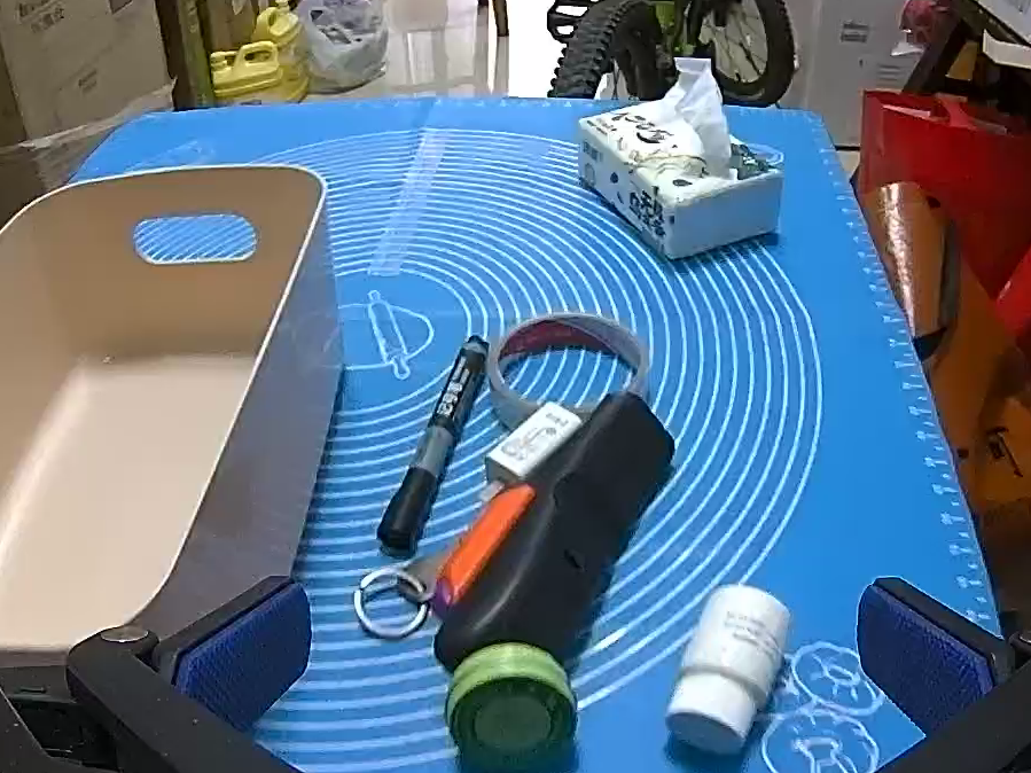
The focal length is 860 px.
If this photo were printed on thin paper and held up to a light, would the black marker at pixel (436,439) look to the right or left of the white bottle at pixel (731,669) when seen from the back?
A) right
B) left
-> A
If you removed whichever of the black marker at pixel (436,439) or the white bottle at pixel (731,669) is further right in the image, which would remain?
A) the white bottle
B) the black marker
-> B
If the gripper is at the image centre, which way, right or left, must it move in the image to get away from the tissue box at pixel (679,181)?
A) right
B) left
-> B
